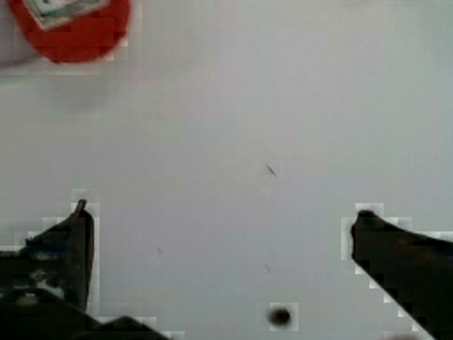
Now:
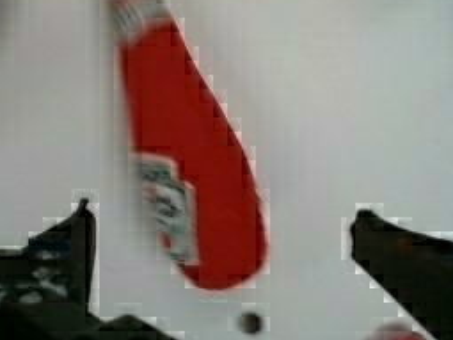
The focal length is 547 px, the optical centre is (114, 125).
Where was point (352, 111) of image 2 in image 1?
[218, 99]
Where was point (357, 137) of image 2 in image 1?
[220, 124]
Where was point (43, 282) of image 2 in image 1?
on the gripper
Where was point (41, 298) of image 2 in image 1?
on the gripper
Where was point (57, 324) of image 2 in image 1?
on the gripper
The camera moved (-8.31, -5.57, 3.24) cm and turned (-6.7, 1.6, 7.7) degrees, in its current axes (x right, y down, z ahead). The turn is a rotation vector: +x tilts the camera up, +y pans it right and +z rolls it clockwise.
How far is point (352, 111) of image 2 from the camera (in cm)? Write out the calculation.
In image 1: (218, 99)
Lens distortion: small
Corrected for the turn = (218, 99) rotated by (6.7, -1.6, -7.7) degrees = (195, 22)
Shift in x = 195 - 352 = -157 px
Pixels from centre = 195 - 114 = 81 px
Depth = (focal length * move right - pixels from centre * move ahead) / shift = (547 * (-8.31) - 81 * 3.24) / (-157) = (-4545.57 - 262.44) / (-157) = -4808.01 / (-157) = 30.6 cm
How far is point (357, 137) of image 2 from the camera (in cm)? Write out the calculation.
In image 1: (220, 124)
Lens distortion: small
Corrected for the turn = (220, 124) rotated by (6.7, -1.6, -7.7) degrees = (200, 47)
Shift in x = 200 - 357 = -157 px
Pixels from centre = 200 - 114 = 86 px
Depth = (focal length * move right - pixels from centre * move ahead) / shift = (547 * (-8.31) - 86 * 3.24) / (-157) = (-4545.57 - 278.64) / (-157) = -4824.21 / (-157) = 30.7 cm
